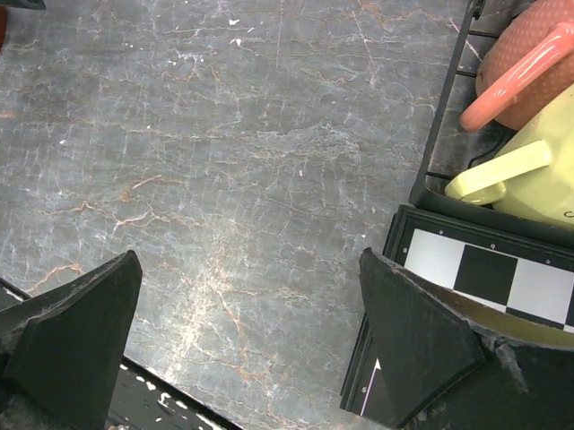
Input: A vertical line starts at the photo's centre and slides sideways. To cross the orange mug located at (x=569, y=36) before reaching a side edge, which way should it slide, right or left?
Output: right
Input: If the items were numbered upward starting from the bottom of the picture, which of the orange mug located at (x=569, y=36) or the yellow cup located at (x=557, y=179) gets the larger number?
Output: the orange mug
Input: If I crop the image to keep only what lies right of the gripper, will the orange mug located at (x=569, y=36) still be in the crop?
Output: yes
